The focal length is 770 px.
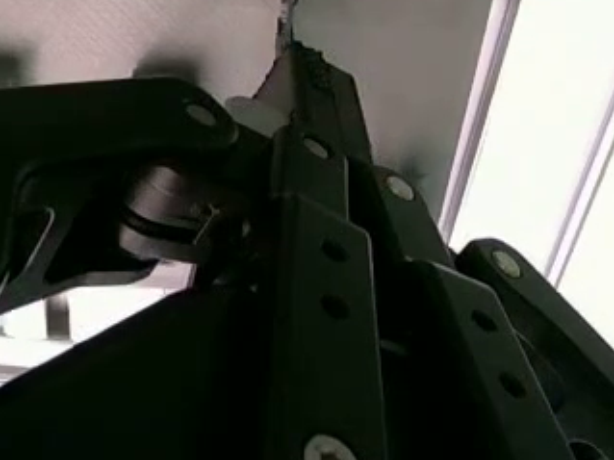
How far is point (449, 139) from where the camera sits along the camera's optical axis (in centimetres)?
21.3

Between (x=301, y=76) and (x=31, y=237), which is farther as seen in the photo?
(x=301, y=76)

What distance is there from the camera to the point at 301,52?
0.537 ft

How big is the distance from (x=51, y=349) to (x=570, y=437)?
202 millimetres

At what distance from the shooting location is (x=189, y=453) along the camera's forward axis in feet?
0.234

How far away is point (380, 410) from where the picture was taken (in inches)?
3.07

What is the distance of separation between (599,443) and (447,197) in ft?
0.426

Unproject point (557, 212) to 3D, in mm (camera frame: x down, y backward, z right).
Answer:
(-6, -236, 75)

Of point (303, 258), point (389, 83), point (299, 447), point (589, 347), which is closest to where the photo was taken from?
point (299, 447)

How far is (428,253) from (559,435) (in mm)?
36

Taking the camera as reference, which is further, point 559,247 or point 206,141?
point 559,247

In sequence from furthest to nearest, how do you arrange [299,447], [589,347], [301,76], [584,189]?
[584,189], [301,76], [589,347], [299,447]

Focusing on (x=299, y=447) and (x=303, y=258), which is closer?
(x=299, y=447)

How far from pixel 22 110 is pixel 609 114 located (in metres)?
0.171

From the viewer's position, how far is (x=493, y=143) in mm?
220

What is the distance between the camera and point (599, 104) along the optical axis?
21.3 centimetres

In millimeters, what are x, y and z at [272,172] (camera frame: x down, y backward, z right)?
(-9, -115, -5)

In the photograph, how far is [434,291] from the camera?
10.3cm

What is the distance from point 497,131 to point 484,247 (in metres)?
0.097

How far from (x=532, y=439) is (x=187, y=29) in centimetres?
13.9

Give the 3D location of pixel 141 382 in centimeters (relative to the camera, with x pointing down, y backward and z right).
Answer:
(1.5, -7.5, -1.6)

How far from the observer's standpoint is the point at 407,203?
0.421ft

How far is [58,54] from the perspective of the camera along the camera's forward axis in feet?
0.628
